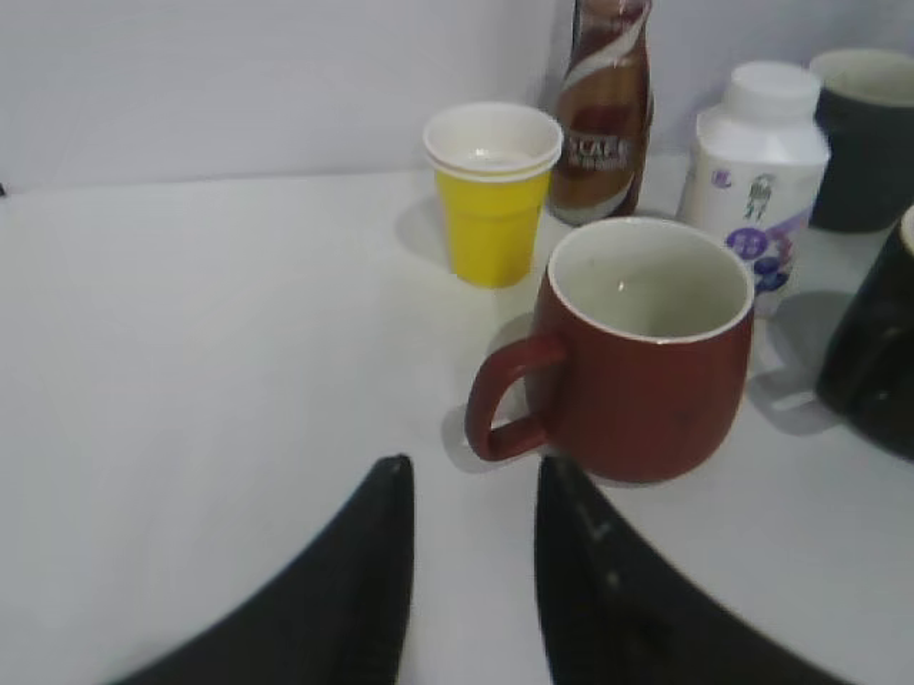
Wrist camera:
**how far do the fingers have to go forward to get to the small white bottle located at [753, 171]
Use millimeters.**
223 mm

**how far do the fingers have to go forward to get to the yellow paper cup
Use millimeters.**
245 mm

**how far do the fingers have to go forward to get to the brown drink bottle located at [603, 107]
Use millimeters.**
307 mm

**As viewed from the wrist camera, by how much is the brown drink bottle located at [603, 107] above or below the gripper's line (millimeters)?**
up by 45 mm

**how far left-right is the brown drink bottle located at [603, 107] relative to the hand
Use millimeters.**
right by 76 mm

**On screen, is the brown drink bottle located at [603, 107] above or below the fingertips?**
above

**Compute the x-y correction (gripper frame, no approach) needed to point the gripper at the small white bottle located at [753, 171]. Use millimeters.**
right by 129 mm and up by 23 mm

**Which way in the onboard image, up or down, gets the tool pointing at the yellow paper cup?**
up

